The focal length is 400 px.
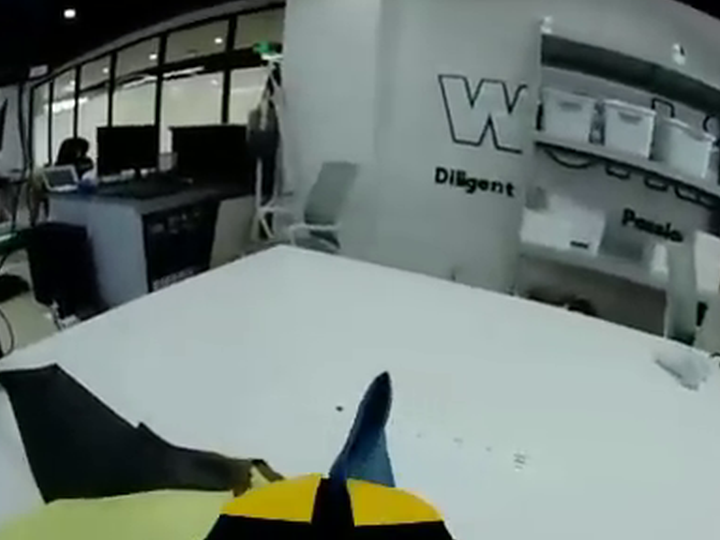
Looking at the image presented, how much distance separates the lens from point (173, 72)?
140.28 inches

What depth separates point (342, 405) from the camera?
1.547 ft

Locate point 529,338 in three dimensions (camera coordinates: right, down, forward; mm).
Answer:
(333, 127, 716)

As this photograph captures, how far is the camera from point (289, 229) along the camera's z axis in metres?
2.41

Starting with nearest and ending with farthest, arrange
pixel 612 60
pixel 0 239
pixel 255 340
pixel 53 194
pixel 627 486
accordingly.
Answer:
pixel 627 486 → pixel 255 340 → pixel 612 60 → pixel 53 194 → pixel 0 239

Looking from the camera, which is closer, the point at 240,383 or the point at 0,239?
the point at 240,383

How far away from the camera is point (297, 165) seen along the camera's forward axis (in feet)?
8.35

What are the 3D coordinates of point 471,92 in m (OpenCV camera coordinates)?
(0.735, -1.138, 2.305)

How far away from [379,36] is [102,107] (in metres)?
4.00

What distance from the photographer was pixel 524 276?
237.1 centimetres

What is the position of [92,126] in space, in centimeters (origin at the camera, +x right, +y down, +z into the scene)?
(-350.1, -202.4, 419.0)

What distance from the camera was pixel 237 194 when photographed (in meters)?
2.48

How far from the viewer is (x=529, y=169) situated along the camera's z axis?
174.7 centimetres

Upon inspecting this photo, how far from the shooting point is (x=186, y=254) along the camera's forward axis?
2.26 metres

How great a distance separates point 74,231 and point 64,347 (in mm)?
2088

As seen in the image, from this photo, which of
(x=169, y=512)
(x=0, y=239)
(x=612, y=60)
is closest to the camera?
(x=169, y=512)

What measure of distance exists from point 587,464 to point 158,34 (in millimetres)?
4942

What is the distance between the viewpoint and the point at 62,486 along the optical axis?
258 millimetres

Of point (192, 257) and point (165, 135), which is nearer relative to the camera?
point (192, 257)

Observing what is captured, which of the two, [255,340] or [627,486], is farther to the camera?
[255,340]

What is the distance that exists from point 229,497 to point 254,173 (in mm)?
2555

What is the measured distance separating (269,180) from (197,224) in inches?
23.14

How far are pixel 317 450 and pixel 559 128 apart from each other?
1899 mm
